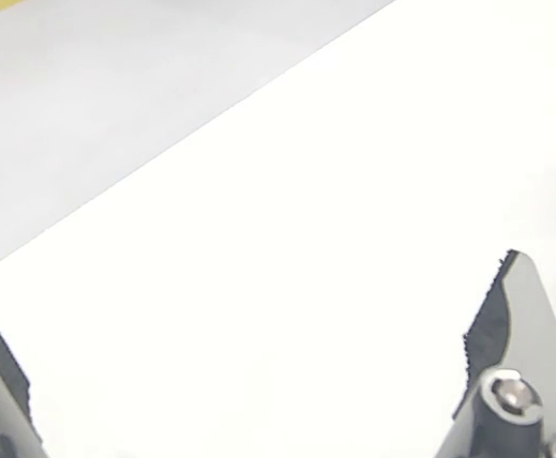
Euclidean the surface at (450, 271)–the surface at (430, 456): 11.8 centimetres
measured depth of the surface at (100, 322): 28.0 centimetres
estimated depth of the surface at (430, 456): 25.4 centimetres
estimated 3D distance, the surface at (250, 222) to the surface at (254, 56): 126.1 centimetres
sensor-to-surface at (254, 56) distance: 149.3 centimetres
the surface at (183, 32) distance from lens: 155.5 centimetres
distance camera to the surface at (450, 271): 32.8 centimetres
